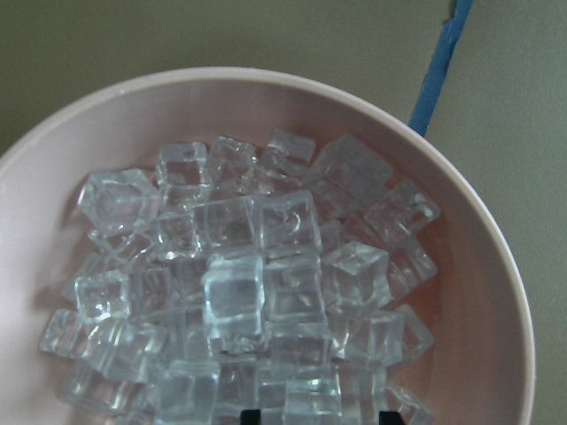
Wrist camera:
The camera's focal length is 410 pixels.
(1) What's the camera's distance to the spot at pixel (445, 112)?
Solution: 218 mm.
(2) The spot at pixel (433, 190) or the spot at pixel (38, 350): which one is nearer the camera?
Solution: The spot at pixel (433, 190).
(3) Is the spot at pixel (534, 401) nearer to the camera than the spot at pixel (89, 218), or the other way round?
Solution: The spot at pixel (89, 218).
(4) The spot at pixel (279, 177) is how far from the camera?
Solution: 171 mm.
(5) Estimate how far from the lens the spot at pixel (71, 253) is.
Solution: 184 mm.
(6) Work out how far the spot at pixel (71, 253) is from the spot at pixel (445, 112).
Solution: 198 mm.
